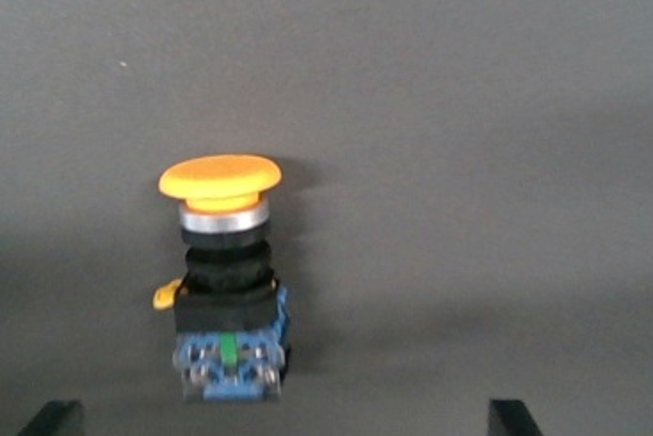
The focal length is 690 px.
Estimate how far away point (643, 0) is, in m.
0.226
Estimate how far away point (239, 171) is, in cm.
22.4
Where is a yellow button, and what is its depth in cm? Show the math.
Location: (216, 184)
Edge pixels: (159, 184), (276, 184)
Apparent size = 276 - 159 = 117 px
True size ≈ 3.7 cm
Depth = focal length * true size / apparent size = 690 * 3.7 / 117 = 21.8 cm
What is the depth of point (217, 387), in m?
0.235
